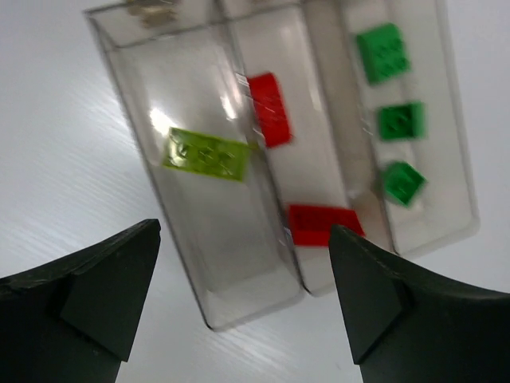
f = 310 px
The side of the gripper that the red lego seen at (311,223) is on is the right.
The forward offset of the red lego seen at (311,223) from the gripper's fingertips along the approach axis is 7.1 cm.
